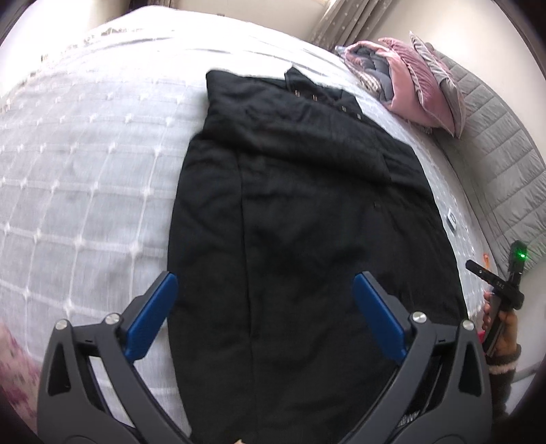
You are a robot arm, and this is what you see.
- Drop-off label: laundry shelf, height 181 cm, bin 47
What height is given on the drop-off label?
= 181 cm
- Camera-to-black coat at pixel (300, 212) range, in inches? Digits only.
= 10.1
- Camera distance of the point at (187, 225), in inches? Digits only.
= 7.9
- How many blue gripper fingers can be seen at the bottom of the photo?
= Two
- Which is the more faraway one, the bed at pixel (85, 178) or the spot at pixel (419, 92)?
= spot at pixel (419, 92)
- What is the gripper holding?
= Nothing
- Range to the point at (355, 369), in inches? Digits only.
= 6.8
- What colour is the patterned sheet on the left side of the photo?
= The sheet is white or pale grey with small darker marks.
